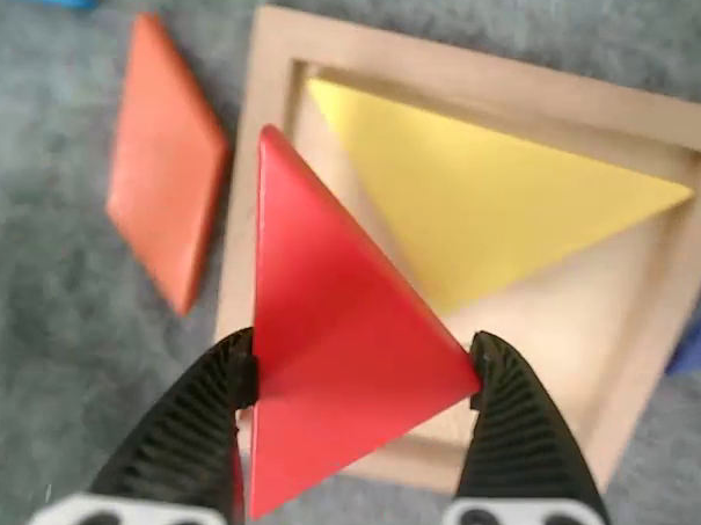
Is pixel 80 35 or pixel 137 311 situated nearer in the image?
pixel 80 35

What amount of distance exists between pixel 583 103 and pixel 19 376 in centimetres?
18.3

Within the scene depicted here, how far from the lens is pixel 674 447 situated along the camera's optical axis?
166 mm

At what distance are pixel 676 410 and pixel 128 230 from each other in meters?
0.169

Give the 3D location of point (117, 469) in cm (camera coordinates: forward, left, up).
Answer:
(8.0, 3.5, -3.1)

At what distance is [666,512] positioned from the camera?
0.175 meters

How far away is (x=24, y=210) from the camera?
0.150 meters

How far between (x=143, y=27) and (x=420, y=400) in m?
0.106

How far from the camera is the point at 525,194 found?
13.1cm

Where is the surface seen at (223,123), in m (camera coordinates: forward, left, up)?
(0.137, 0.033, 0.036)

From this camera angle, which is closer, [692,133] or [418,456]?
[692,133]

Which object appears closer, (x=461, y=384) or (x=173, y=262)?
(x=461, y=384)

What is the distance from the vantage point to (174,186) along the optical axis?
13.5cm

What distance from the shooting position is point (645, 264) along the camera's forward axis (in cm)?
14.3

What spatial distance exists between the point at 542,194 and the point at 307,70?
0.215 feet

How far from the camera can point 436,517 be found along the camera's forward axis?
18.1 centimetres

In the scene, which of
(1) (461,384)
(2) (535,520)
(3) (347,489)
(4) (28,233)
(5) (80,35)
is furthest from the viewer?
(3) (347,489)

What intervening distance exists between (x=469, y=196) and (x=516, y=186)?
1.1 centimetres

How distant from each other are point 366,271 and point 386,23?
0.215ft

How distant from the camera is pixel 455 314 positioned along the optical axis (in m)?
0.152

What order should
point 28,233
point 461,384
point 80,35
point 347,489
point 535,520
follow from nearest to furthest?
point 535,520, point 461,384, point 80,35, point 28,233, point 347,489

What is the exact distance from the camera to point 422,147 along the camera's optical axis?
12.8 cm

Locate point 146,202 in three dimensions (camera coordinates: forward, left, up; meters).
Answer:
(0.137, 0.053, 0.016)
